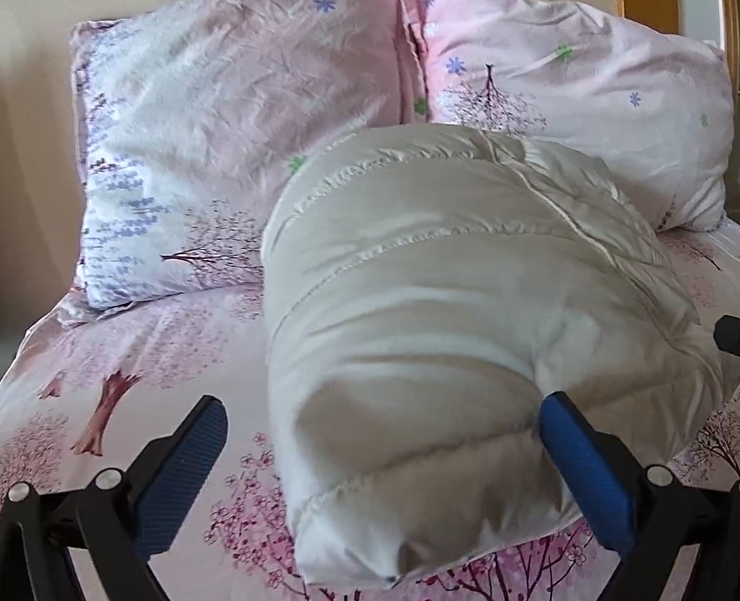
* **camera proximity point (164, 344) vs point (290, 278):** point (290, 278)
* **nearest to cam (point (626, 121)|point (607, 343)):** point (607, 343)
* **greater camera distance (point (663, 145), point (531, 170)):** point (663, 145)
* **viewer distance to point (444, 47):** 374 millimeters
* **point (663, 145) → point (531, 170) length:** 326 millimeters
